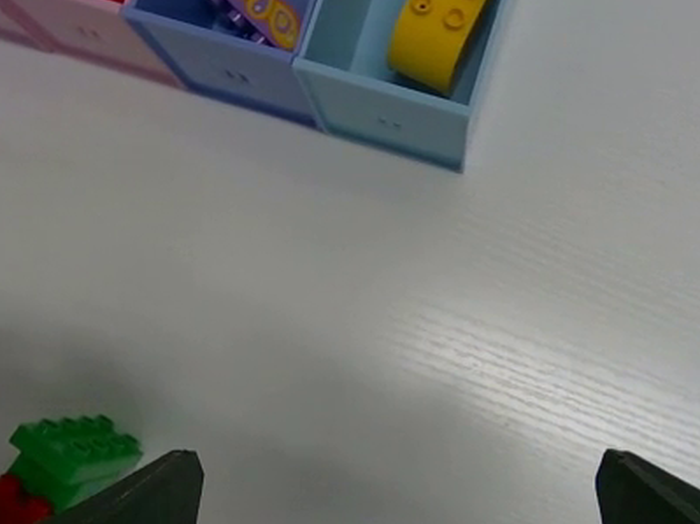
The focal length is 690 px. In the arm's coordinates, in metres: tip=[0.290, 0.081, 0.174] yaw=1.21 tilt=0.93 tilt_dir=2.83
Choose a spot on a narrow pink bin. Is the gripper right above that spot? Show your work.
Narrow pink bin: pixel (79, 23)
Going straight down, the gripper lands at: (426, 438)
Error right in the image ≈ -0.151 m
Error up in the image ≈ 0.185 m
Image right, in the arm's axes = (cos(yaw), sin(yaw)) = (cos(1.21), sin(1.21)) = (0.353, 0.936)
Image up, in the arm's axes = (-sin(yaw), cos(yaw)) = (-0.936, 0.353)
Move = error right · image right + error up · image up = -0.151 · (0.353, 0.936) + 0.185 · (-0.936, 0.353) = (-0.226, -0.076) m
Target = tip + move = (0.290, 0.081) + (-0.226, -0.076) = (0.064, 0.005) m
Length of the move = √((-0.226)² + (-0.076)²) = 0.238 m
Lined up (within 0.02 m)? 0.238 ≥ 0.02, so no
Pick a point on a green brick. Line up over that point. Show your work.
Green brick: pixel (79, 451)
Going straight down, the gripper lands at: (426, 438)
Error right in the image ≈ -0.145 m
Error up in the image ≈ -0.003 m
Image right, in the arm's axes = (cos(yaw), sin(yaw)) = (cos(1.21), sin(1.21)) = (0.353, 0.936)
Image up, in the arm's axes = (-sin(yaw), cos(yaw)) = (-0.936, 0.353)
Move = error right · image right + error up · image up = -0.145 · (0.353, 0.936) + (-0.003) · (-0.936, 0.353) = (-0.048, -0.137) m
Target = tip + move = (0.290, 0.081) + (-0.048, -0.137) = (0.242, -0.056) m
Length of the move = √((-0.048)² + (-0.137)²) = 0.145 m
Lined up before moving (within 0.02 m)? 0.145 ≥ 0.02, so no
